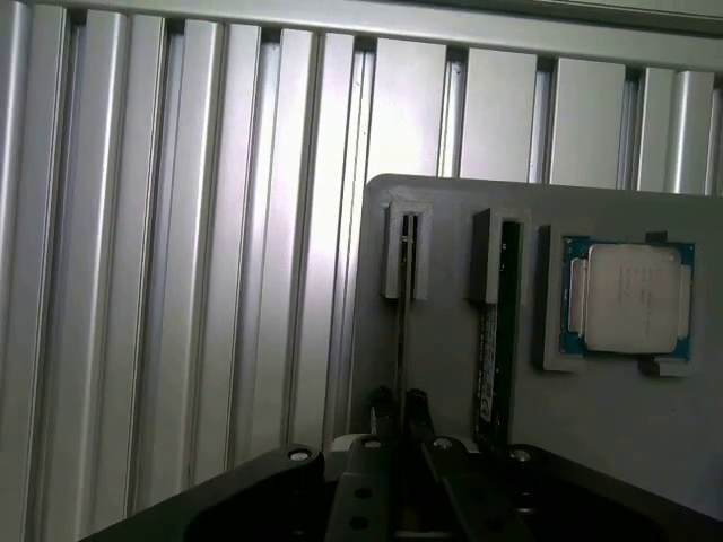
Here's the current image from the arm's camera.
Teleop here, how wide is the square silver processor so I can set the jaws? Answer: 4.8 cm
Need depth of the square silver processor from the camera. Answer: 17.1 cm
